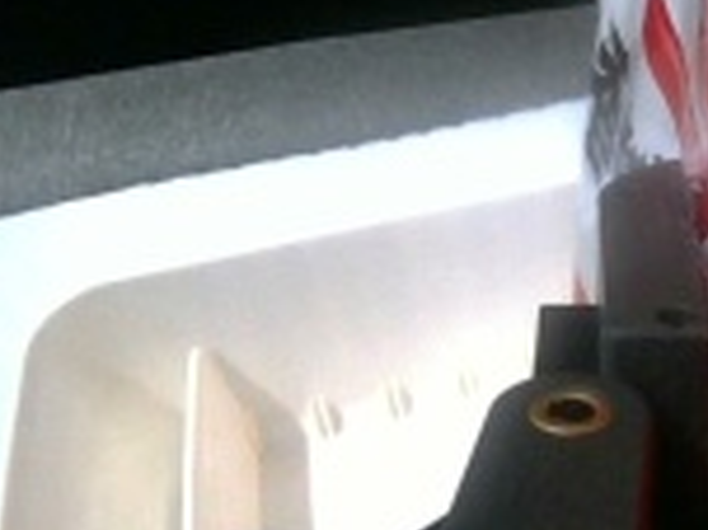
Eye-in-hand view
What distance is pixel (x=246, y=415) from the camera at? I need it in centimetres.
36.0 cm
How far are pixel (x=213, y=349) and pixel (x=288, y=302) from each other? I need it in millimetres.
29 mm
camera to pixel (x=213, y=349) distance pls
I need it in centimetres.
34.0 cm
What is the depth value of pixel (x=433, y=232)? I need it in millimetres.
316 mm
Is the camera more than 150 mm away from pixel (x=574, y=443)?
nope
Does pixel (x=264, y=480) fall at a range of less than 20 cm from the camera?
nope
